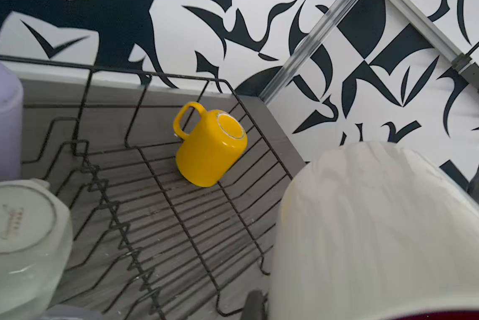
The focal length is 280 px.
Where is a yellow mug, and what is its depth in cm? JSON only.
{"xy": [212, 147], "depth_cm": 42.2}
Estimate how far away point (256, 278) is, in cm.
46.2
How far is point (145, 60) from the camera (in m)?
0.555
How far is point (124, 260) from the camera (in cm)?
33.4
